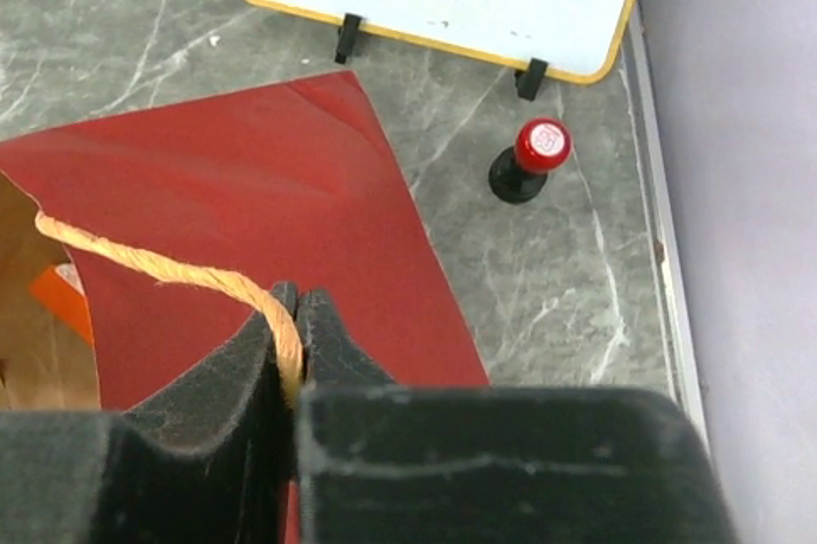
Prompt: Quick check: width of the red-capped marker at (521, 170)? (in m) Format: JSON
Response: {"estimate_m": 0.029}

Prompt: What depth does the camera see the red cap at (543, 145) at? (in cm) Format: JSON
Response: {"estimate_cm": 43.9}

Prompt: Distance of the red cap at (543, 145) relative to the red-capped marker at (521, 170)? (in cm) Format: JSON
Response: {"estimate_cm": 3.9}

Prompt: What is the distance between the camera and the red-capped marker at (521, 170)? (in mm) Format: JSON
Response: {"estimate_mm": 475}

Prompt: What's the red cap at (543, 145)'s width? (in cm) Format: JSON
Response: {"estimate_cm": 3.5}

